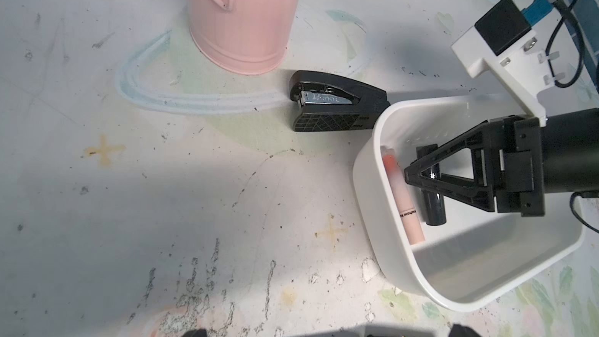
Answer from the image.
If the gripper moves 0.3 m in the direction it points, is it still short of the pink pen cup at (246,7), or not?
No
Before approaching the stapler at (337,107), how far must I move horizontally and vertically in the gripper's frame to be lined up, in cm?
right 1.0; up 4.1
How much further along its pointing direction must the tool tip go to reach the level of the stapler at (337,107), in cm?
18.5
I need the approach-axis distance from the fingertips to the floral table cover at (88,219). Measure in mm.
86
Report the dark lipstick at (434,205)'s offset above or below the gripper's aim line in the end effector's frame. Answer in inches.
down 1.9
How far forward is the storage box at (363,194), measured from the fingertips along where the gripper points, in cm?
14.4
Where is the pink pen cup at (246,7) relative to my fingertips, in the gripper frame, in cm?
left 5.8; up 11.2; forward 15.7
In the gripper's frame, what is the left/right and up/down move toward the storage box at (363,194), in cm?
right 3.2; down 2.4
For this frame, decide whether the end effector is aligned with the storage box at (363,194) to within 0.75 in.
No
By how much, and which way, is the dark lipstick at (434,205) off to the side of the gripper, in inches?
right 4.3
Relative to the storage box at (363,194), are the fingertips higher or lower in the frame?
Lower
